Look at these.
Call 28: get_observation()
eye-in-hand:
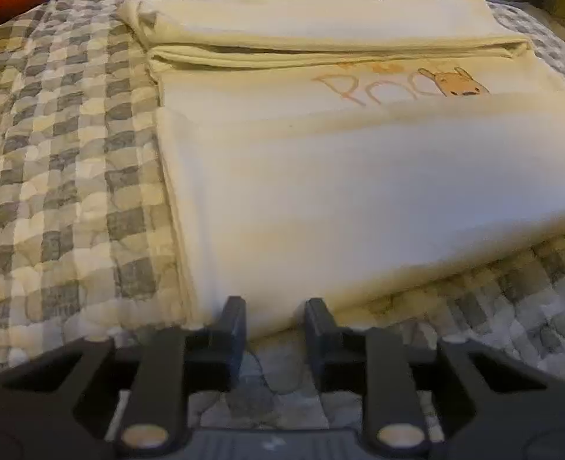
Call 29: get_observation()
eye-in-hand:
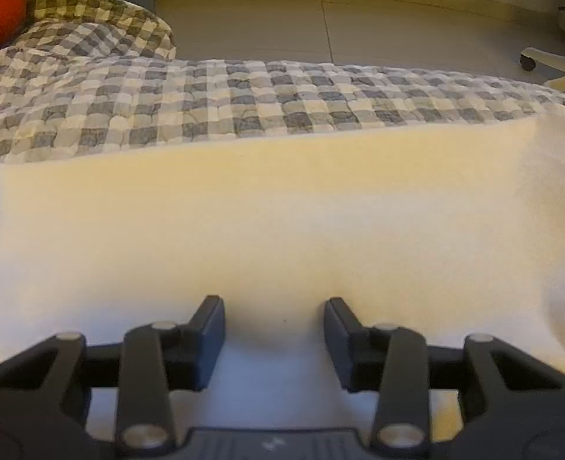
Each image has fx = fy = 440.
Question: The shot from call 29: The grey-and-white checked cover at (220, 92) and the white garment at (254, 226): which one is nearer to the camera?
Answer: The white garment.

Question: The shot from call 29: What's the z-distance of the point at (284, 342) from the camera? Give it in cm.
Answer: 16.0 cm.

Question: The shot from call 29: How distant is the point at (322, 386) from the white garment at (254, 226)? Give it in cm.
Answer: 8.1 cm.

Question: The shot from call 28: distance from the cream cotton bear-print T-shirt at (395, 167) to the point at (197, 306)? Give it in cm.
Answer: 13.8 cm.

